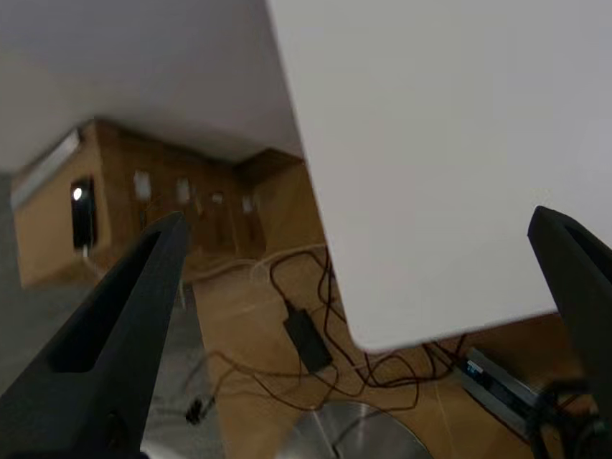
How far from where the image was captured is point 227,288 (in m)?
1.68

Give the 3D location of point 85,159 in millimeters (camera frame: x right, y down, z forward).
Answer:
(-536, -169, 1157)

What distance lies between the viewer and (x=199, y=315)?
1746mm

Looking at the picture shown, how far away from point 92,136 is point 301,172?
65.2cm

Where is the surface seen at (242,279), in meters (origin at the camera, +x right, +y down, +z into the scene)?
(-0.222, 0.178, 1.652)

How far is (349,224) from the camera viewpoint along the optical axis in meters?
0.57

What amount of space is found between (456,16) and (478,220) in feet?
0.77

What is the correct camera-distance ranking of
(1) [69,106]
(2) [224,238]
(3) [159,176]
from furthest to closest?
(2) [224,238]
(3) [159,176]
(1) [69,106]

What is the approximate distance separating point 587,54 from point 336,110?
28.2cm

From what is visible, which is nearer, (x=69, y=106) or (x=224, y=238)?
(x=69, y=106)

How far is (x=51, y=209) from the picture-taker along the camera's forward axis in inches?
48.19

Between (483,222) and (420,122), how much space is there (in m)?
0.14

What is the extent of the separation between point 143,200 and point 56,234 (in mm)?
238

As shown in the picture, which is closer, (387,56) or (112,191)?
(387,56)

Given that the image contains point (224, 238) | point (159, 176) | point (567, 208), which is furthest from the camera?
point (224, 238)

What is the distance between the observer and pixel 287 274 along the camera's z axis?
5.102 ft

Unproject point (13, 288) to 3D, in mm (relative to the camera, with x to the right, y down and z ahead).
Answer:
(-1621, 330, 2628)

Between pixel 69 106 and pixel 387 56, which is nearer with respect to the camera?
pixel 387 56

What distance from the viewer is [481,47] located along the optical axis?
501mm

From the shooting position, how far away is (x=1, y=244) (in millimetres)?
2744

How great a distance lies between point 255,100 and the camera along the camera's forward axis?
3.617ft

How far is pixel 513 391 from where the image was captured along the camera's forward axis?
1.12 metres

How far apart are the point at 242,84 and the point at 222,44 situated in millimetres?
152
